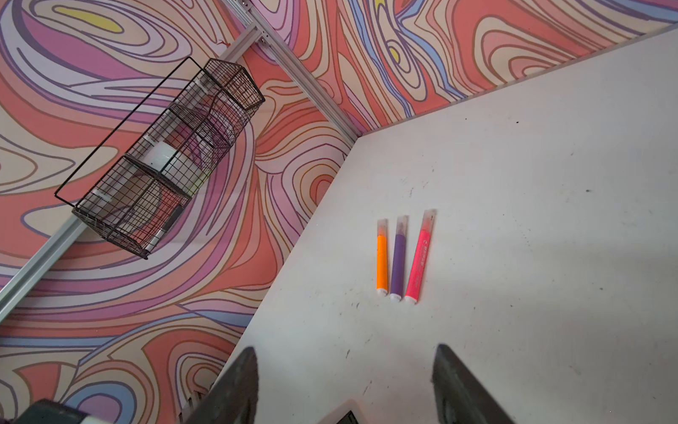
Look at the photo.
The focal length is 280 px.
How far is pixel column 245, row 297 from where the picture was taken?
Pixel column 245, row 297 sits about 27.7in away.
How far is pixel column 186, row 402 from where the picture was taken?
Pixel column 186, row 402 sits about 25.1in away.
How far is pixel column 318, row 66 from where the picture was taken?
Pixel column 318, row 66 sits about 29.0in away.
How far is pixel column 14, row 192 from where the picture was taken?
Pixel column 14, row 192 sits about 19.3in away.
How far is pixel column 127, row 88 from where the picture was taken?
Pixel column 127, row 88 sits about 22.4in away.
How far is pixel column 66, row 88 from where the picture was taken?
Pixel column 66, row 88 sits about 20.5in away.
